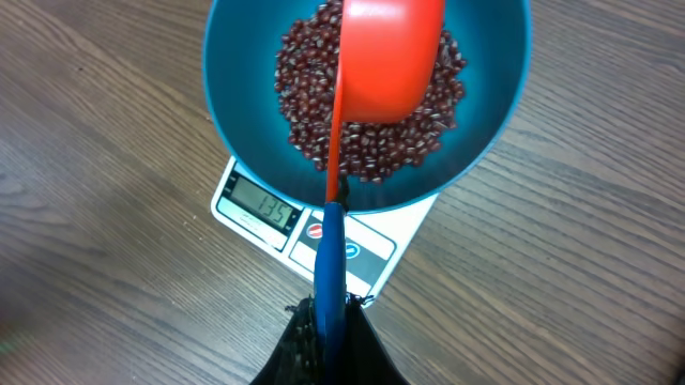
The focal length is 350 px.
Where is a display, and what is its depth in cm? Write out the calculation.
Location: (264, 204)
Edges: (234, 186), (287, 219)
Size in the image = sqrt((287 - 234)^2 + (219 - 186)^2) = 62 px
Actual size: about 5.0 cm
Depth = focal length * actual size / size in the image = 350 * 5.0 / 62 = 28.2 cm
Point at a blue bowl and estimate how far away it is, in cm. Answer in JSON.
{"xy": [488, 22], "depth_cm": 18.6}
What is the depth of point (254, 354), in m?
0.29
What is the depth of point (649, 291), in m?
0.23
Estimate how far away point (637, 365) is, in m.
0.23
